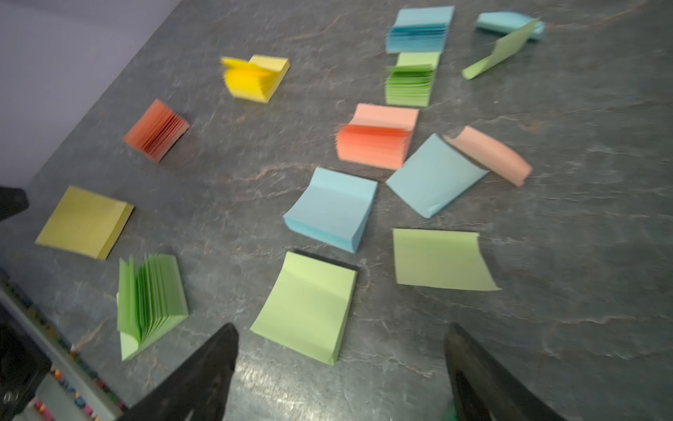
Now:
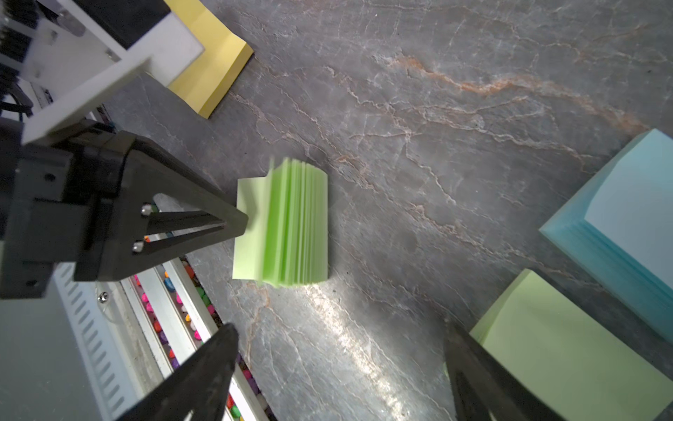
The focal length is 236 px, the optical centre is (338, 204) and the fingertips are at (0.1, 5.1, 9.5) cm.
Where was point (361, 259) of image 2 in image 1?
[212, 296]
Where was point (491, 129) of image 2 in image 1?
[264, 194]
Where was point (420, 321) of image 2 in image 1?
[250, 314]
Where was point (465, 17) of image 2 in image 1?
[243, 149]
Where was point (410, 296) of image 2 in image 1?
[243, 302]
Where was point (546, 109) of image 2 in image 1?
[285, 175]
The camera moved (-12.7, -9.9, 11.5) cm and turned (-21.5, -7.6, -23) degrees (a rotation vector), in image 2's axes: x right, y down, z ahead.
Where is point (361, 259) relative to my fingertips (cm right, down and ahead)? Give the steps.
Match in image 1: (212, 296)
Lens distortion: small
With the camera's turn undone = (212, 296) rotated by (21.5, 7.6, 23) degrees = (246, 158)
Shift in x = 246 − 361 = -115 px
Pixels from centre = 246 − 338 = -92 px
Depth = (focal length × move right − pixels from centre × move ahead) ÷ shift = (236 × (-12.7) − (-92) × 11.5) ÷ (-115) = (-2997.2 − (-1058)) ÷ (-115) = -1939.2 ÷ (-115) = 16.9 cm
Right of the camera ≈ 1.7 cm
Down from the camera ≈ 3.6 cm
From the fingertips = (right, down, depth) − fingertips = (1.7, 3.6, 16.9) − (0.1, 5.1, 9.5) = (1.6, -1.5, 7.4) cm
If I closed now, would that point be between the fingertips? no
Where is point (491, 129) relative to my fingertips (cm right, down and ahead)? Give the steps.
Match in image 1: (264, 194)
Lens distortion: small
With the camera's turn undone = (264, 194) rotated by (21.5, 7.6, 23) degrees = (320, 78)
Shift in x = 320 − 491 = -171 px
Pixels from centre = 320 − 338 = -18 px
Depth = (focal length × move right − pixels from centre × move ahead) ÷ shift = (236 × (-12.7) − (-18) × 11.5) ÷ (-171) = (-2997.2 − (-207)) ÷ (-171) = -2790.2 ÷ (-171) = 16.3 cm
Right of the camera ≈ 10.6 cm
Down from the camera ≈ -4.8 cm
From the fingertips = (right, down, depth) − fingertips = (10.6, -4.8, 16.3) − (0.1, 5.1, 9.5) = (10.5, -9.9, 6.8) cm
If I closed now, would that point be between the fingertips? no
